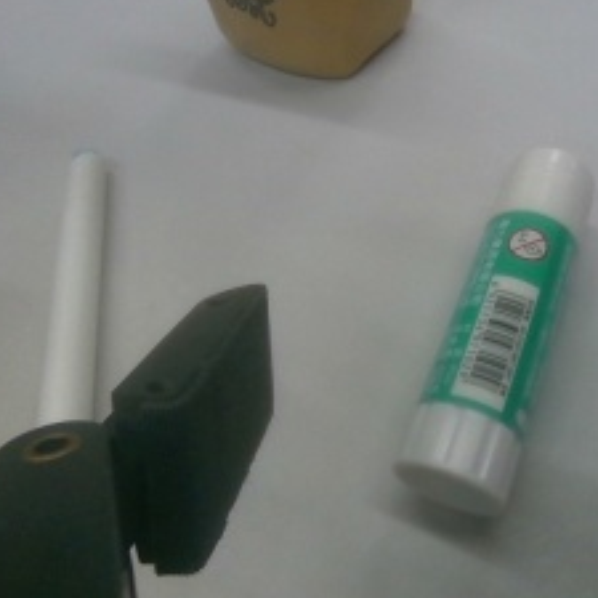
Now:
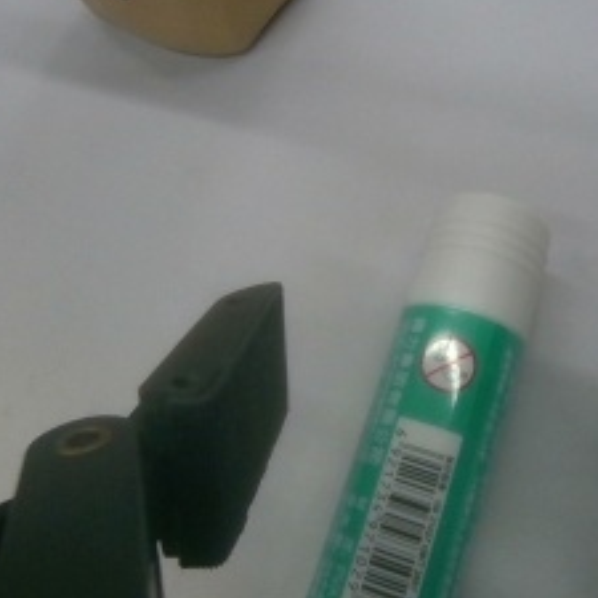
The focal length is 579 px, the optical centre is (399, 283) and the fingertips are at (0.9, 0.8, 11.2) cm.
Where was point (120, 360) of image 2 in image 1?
[244, 273]
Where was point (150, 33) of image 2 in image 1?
[280, 56]
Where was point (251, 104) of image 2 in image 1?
[352, 112]
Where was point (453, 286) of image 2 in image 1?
[528, 200]
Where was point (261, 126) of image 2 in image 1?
[362, 125]
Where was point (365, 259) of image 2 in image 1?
[445, 213]
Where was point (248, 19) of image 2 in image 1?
[359, 51]
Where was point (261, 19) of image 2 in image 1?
[364, 55]
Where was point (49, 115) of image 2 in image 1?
[189, 112]
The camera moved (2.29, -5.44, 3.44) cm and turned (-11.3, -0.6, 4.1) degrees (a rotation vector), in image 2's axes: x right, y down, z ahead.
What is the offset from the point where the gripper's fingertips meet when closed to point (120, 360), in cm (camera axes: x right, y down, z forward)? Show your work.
Same point in image 1: (244, 273)
Lens distortion: small
With the camera's turn undone = (244, 273) rotated by (11.3, 0.6, -4.1) degrees = (243, 168)
Disparity in y = 168 − 360 = -192 px
Pixels from centre = 168 − 283 = -115 px
Depth = (focal length × move down − pixels from centre × move ahead) ÷ disparity = (579 × (-5.44) − (-115) × 3.44) ÷ (-192) = (-3149.76 − (-395.6)) ÷ (-192) = -2754.16 ÷ (-192) = 14.3 cm
Right of the camera = (x − centre x) × depth ÷ focal length = (120 − 399) × 14.3 ÷ 579 = -6.9 cm
Down from the camera = (y − centre y) × depth ÷ focal length = (360 − 283) × 14.3 ÷ 579 = 1.9 cm
From the fingertips = (right, down, depth) − fingertips = (-6.9, 1.9, 14.3) − (0.9, 0.8, 11.2) = (-7.8, 1.1, 3.1) cm
Would the fingertips close on that exact spot? no
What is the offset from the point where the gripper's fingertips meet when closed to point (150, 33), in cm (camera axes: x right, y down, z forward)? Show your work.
Same point in image 1: (280, 56)
Lens distortion: small
With the camera's turn undone = (280, 56) rotated by (11.3, 0.6, -4.1) degrees = (252, -78)
Disparity in y = -78 − 33 = -111 px
Pixels from centre = -78 − 283 = -361 px
Depth = (focal length × move down − pixels from centre × move ahead) ÷ disparity = (579 × (-5.44) − (-361) × 3.44) ÷ (-111) = (-3149.76 − (-1241.84)) ÷ (-111) = -1907.92 ÷ (-111) = 17.2 cm
Right of the camera = (x − centre x) × depth ÷ focal length = (150 − 399) × 17.2 ÷ 579 = -7.4 cm
Down from the camera = (y − centre y) × depth ÷ focal length = (33 − 283) × 17.2 ÷ 579 = -7.4 cm
From the fingertips = (right, down, depth) − fingertips = (-7.4, -7.4, 17.2) − (0.9, 0.8, 11.2) = (-8.3, -8.2, 6.0) cm
Would the fingertips close on that exact spot? no
